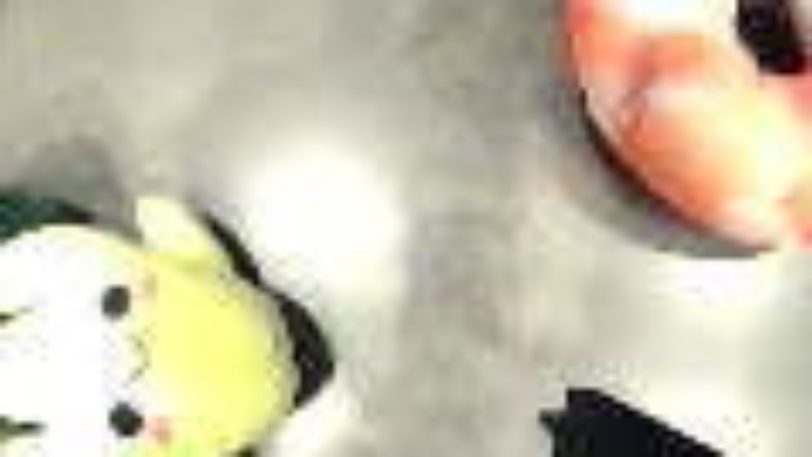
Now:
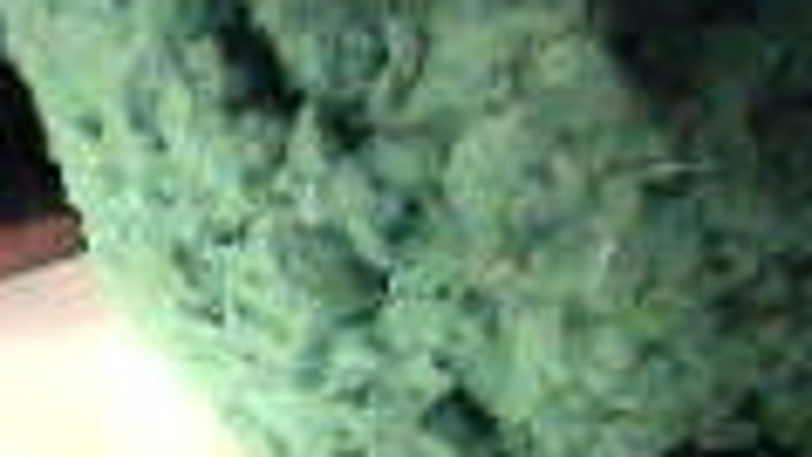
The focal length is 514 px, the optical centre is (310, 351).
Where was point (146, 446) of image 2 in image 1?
out of view
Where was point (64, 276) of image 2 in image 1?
out of view
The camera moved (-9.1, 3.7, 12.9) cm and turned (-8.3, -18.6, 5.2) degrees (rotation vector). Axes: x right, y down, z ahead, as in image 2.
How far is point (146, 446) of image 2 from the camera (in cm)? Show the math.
Match in image 1: out of view, so can't triangulate
Estimated depth ≈ 18.1 cm
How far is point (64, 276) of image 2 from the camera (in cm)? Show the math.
Match in image 1: out of view, so can't triangulate
Estimated depth ≈ 18.4 cm
